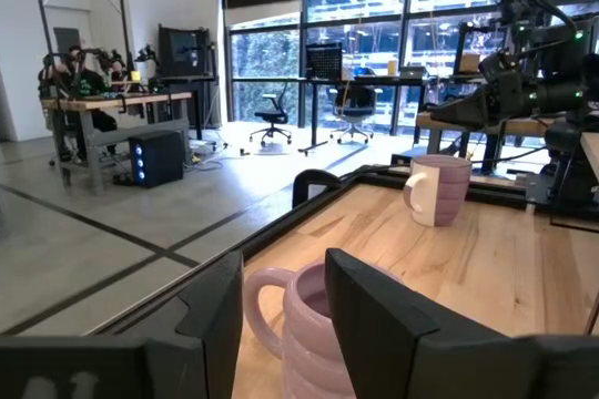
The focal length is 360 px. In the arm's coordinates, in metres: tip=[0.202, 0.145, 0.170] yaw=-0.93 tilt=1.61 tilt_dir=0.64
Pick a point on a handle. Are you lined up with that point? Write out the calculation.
Handle: at (271, 276)
Spot straight below the gripper: below the picture
Error right in the picture ≈ 0.005 m
Error up in the picture ≈ 0.147 m
Picture right, in the arm's axes = (cos(yaw), sin(yaw)) = (cos(-0.93), sin(-0.93)) = (0.598, -0.802)
Picture up, in the arm's axes = (-sin(yaw), cos(yaw)) = (0.802, 0.598)
Move = error right × picture right + error up × picture up = 0.005 × (0.598, -0.802) + 0.147 × (0.802, 0.598) = (0.121, 0.084) m
Goal = tip + move = (0.202, 0.145) + (0.121, 0.084) = (0.323, 0.229) m
Length of the move = √(0.121² + 0.084²) = 0.147 m
Lined up (within 0.02 m)? 0.147 ≥ 0.02, so no
